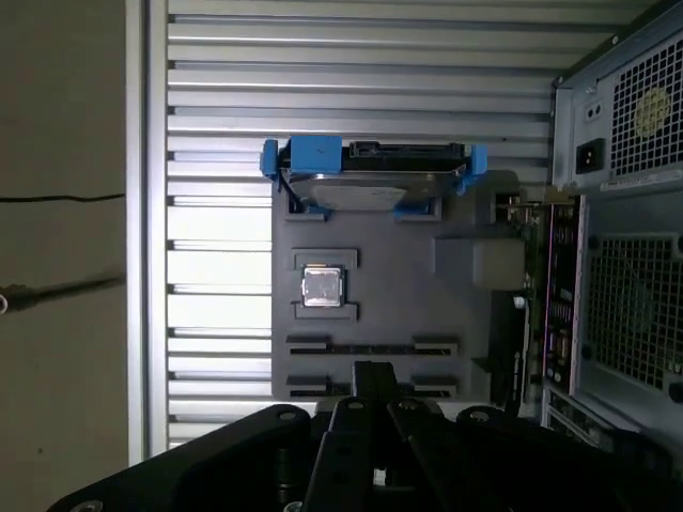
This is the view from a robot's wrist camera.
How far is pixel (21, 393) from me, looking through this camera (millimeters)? 1165 mm
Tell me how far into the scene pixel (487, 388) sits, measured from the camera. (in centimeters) 34.8 cm
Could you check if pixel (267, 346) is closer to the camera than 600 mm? yes
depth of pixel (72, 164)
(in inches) 45.3 in
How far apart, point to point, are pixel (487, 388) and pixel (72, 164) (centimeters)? 123.1 cm
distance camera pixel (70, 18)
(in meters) 1.140 m
